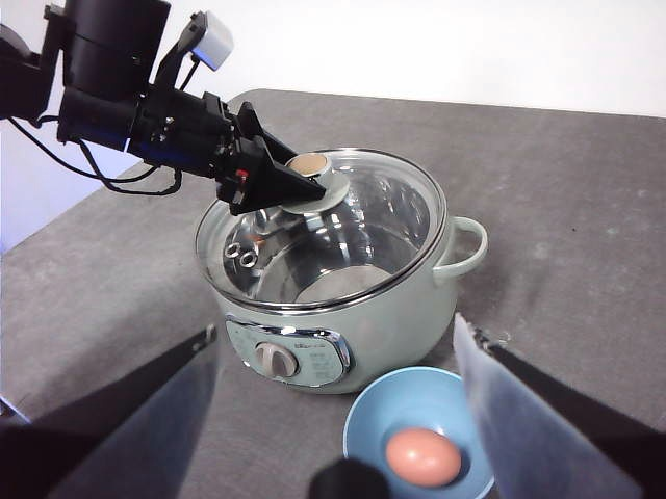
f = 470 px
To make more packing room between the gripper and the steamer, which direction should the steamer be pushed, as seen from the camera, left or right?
right

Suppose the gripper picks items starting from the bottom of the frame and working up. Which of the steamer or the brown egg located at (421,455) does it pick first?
the brown egg

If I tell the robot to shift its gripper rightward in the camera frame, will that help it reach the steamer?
yes

